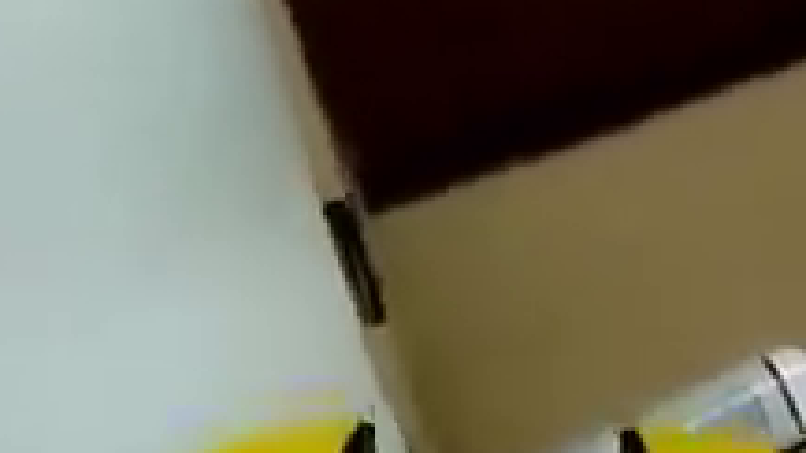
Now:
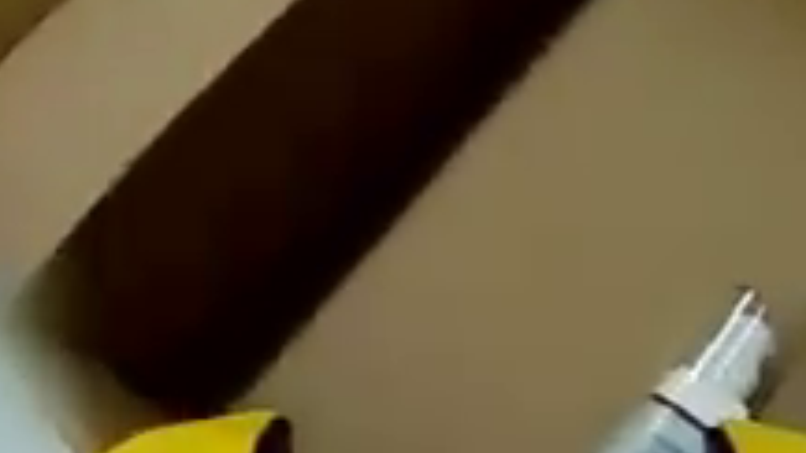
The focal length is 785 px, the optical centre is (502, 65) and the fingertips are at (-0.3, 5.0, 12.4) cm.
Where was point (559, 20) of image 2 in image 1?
[795, 56]
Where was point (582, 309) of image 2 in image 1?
[730, 276]
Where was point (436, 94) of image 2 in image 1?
[681, 55]
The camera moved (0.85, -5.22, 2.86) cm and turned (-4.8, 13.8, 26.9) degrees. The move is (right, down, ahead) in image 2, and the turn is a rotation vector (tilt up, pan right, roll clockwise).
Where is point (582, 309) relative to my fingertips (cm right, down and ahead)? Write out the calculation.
In image 1: (730, 276)
Lens distortion: large, but it has little effect on this depth
With the camera's turn undone = (730, 276) rotated by (4.8, -13.8, -26.9) degrees = (590, 125)
Shift in y = 125 - 309 = -184 px
Pixels from centre = 125 - 65 = 60 px
Depth = (focal length · move down - pixels from centre · move ahead) / shift = (785 · (-5.22) - 60 · 2.86) / (-184) = (-4097.7 - 171.6) / (-184) = -4269.3 / (-184) = 23.2 cm
Right of the camera ≈ 2.5 cm
Down from the camera ≈ 7.5 cm
Offset = (right, down, depth) - fingertips = (2.5, 7.5, 23.2) - (-0.3, 5.0, 12.4) = (2.8, 2.5, 10.8) cm
Would closing now pinch that exact spot? no
